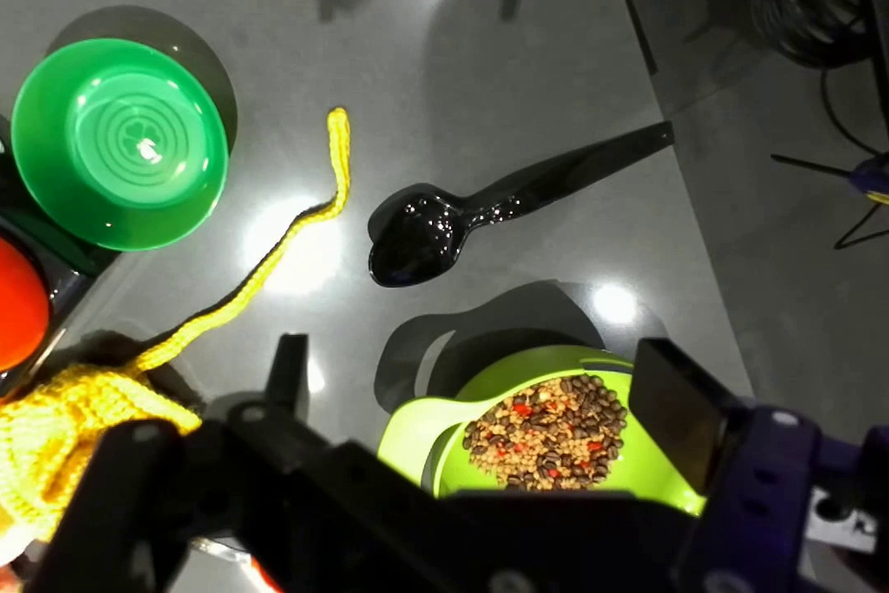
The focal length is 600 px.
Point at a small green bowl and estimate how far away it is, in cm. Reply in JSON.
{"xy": [118, 137], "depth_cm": 37.1}
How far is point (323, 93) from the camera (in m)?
0.39
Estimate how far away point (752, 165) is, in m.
1.48
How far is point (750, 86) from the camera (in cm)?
141.0
